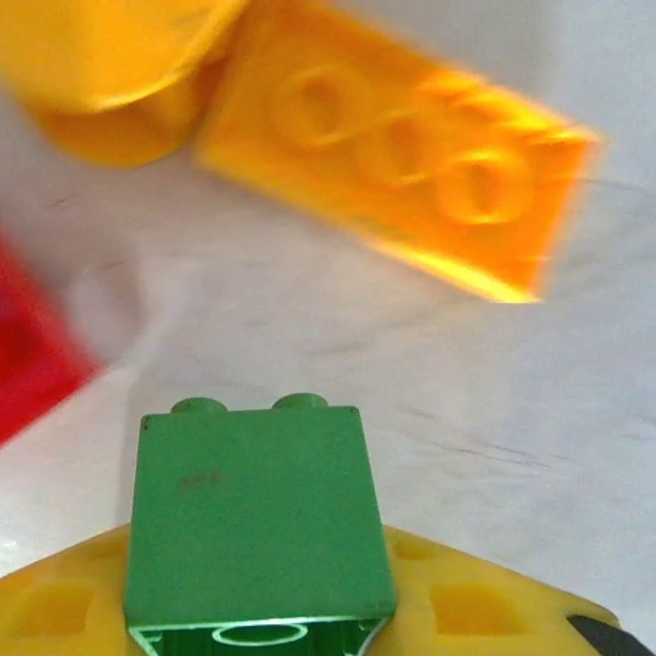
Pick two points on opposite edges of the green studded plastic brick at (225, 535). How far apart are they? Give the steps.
Actual span ≈ 3.1 cm
Endpoints: (131, 540), (381, 527)
Apparent span = √((381 - 131)² + (540 - 527)²) = 250 px
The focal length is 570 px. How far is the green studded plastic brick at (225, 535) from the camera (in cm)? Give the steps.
Depth = focal length × actual span / apparent span = 570 × 3.1 / 250 = 7.1 cm
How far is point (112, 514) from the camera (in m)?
0.106
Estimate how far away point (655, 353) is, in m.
0.117
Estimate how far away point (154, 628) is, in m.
0.063
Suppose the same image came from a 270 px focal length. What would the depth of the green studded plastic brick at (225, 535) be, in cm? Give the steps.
Depth = focal length × actual span / apparent span = 270 × 3.1 / 250 = 3.3 cm
